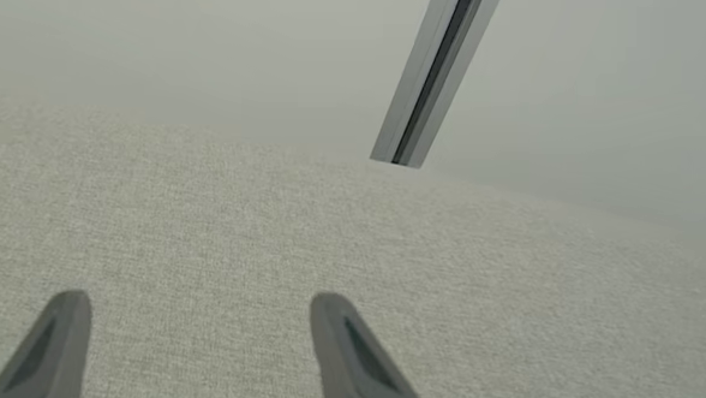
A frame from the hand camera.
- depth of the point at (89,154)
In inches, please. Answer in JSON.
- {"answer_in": 13.0}
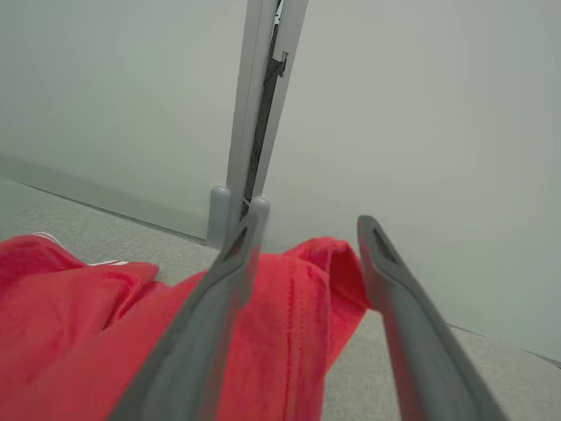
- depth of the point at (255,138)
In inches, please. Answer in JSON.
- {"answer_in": 20.0}
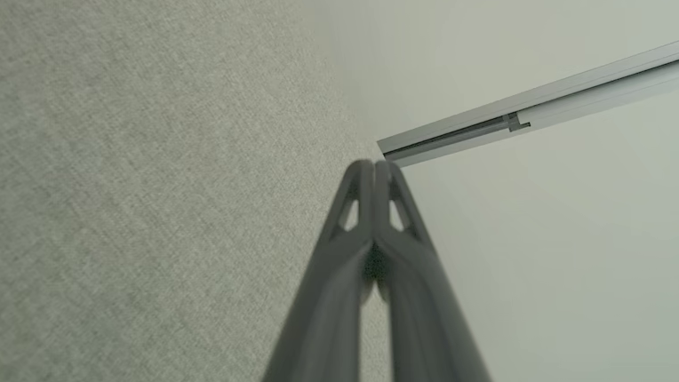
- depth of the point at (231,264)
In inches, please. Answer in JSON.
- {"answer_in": 8.5}
